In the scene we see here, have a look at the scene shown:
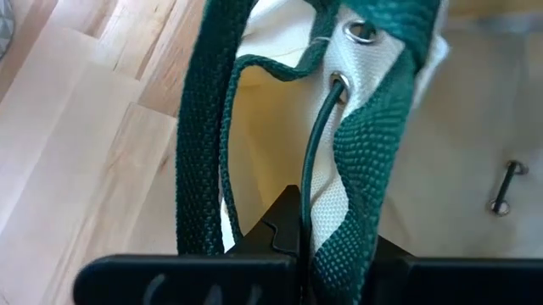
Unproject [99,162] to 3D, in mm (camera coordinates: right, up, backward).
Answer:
(-153, -6, -240)

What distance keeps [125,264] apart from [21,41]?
1.012 feet

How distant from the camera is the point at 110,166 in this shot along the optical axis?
0.794ft

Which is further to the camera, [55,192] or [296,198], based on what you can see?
[55,192]

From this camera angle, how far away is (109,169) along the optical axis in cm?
24.1

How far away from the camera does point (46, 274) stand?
22.0 cm

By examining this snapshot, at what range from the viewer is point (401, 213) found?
8.36 inches

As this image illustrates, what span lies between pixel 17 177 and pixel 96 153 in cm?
6.1

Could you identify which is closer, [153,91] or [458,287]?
[458,287]

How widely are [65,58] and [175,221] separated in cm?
17.7

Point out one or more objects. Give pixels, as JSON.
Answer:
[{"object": "dark green webbing strap", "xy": [361, 177]}, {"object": "thin green cord", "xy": [306, 186]}]

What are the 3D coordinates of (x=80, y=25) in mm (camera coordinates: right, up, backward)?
(-179, 120, -252)

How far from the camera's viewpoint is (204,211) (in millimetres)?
86

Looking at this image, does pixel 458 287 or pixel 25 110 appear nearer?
pixel 458 287

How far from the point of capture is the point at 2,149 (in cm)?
22.4

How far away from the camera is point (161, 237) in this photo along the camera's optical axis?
244 millimetres

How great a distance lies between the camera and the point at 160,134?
256mm
